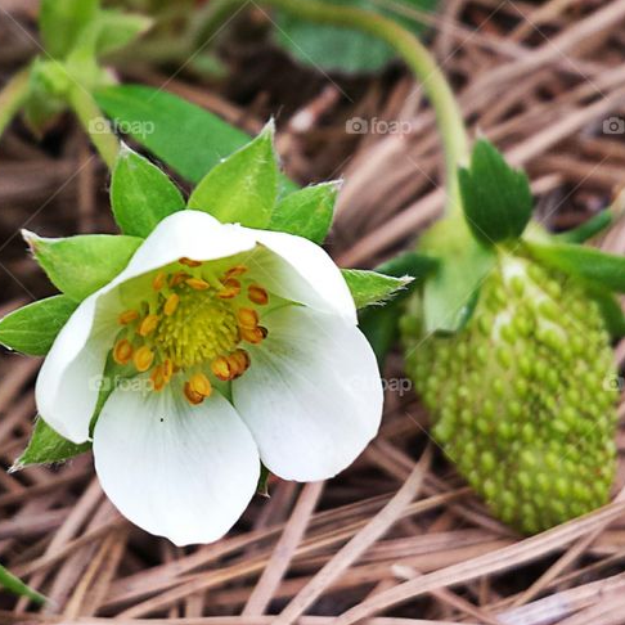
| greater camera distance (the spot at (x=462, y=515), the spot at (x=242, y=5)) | The spot at (x=242, y=5). |
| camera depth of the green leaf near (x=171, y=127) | 6.2in. |
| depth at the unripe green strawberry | 6.0in. |
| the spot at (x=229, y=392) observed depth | 5.6in. |
